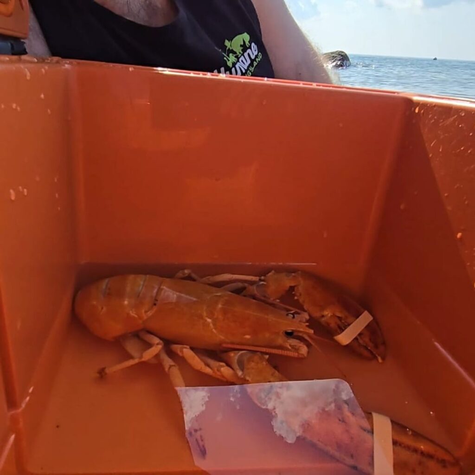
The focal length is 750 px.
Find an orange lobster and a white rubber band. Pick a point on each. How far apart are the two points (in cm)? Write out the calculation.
Orange lobster: pixel (217, 317), depth: about 63.2 cm
White rubber band: pixel (354, 329), depth: about 61.9 cm
Gap across the image: about 11.4 cm
Depth gap = 63.2 - 61.9 = 1.3 cm
Straight-line distance = sqrt(gap across the image^2 + depth gap^2) = sqrt(11.4^2 + 1.3^2) = 11.5 cm
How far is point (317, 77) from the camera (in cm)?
81.3
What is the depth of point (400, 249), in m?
0.605
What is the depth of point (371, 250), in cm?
64.6
